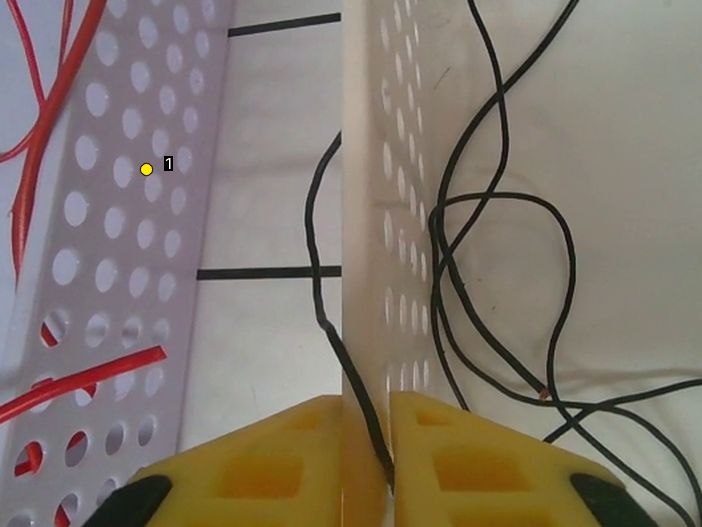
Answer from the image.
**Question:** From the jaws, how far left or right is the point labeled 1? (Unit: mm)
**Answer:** Left: 65 mm.

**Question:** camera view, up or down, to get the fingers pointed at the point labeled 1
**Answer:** Up.

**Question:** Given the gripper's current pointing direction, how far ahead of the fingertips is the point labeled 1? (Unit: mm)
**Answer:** Around 78 mm.

